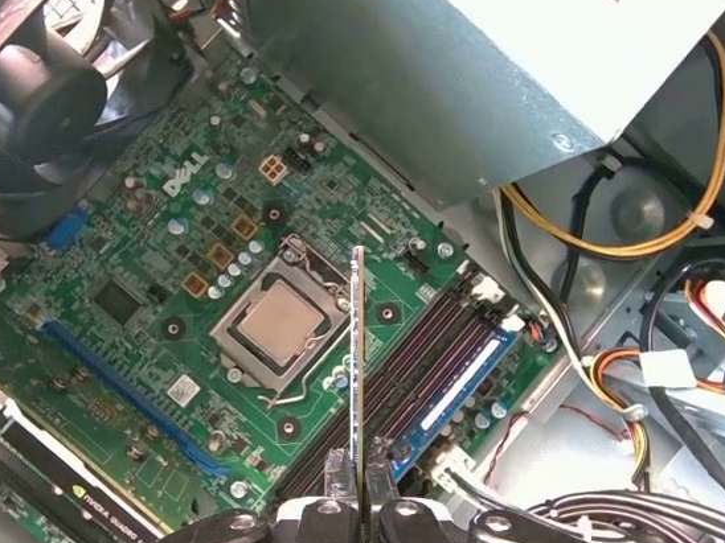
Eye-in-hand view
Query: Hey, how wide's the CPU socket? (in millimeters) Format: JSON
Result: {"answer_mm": 48}
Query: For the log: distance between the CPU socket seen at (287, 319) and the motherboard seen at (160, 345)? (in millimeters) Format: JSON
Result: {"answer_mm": 65}
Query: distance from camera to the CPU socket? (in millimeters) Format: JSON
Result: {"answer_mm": 258}
